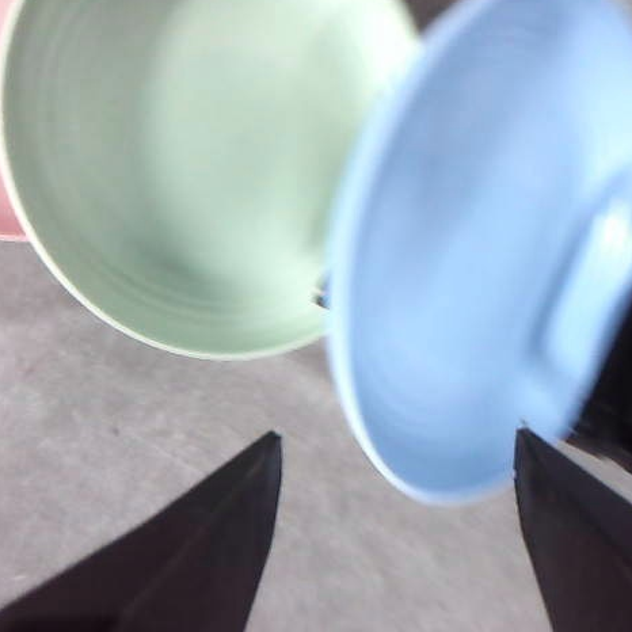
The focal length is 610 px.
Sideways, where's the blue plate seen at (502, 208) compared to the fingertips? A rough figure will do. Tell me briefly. Approximately 4 centimetres right.
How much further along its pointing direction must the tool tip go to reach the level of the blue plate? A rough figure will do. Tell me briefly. 15 centimetres in the pointing direction.
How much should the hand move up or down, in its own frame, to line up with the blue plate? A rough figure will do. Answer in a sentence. Nudge it 2 centimetres up.
